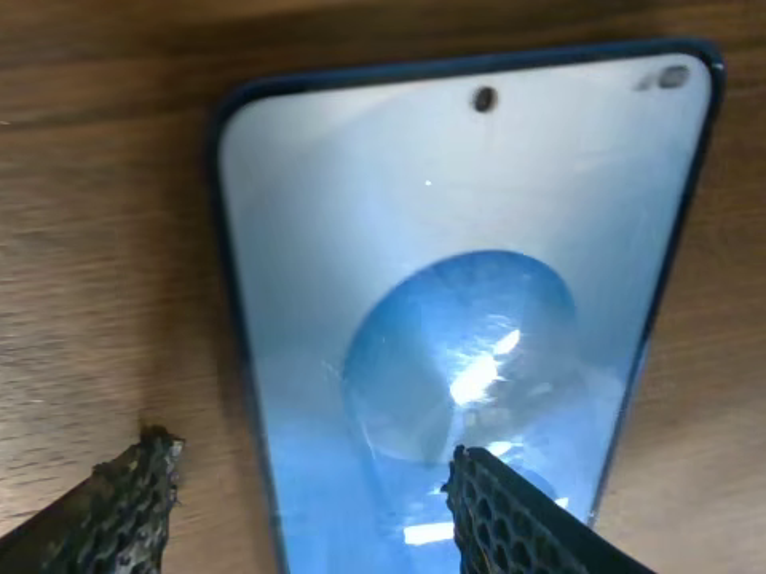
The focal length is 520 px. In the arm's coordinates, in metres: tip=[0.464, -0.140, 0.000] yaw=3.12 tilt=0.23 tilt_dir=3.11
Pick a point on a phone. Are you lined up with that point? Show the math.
Phone: pixel (452, 193)
Going straight down, the gripper lands at: (310, 453)
Offset right in the image ≈ 0.021 m
Offset up in the image ≈ 0.050 m
Image right, in the arm's axes = (cos(yaw), sin(yaw)) = (cos(3.12), sin(3.12)) = (-1.000, 0.022)
Image up, in the arm's axes = (-sin(yaw), cos(yaw)) = (-0.022, -1.000)
Move = offset right * image right + offset up * image up = 0.021 * (-1.000, 0.022) + 0.050 * (-0.022, -1.000) = (-0.022, -0.050) m
New position = tip + move = (0.464, -0.140) + (-0.022, -0.050) = (0.442, -0.190) m
Length of the move = sqrt((-0.022)^2 + (-0.050)^2) = 0.055 m
Lined up (within 0.02 m)? 0.055 >= 0.02, so no
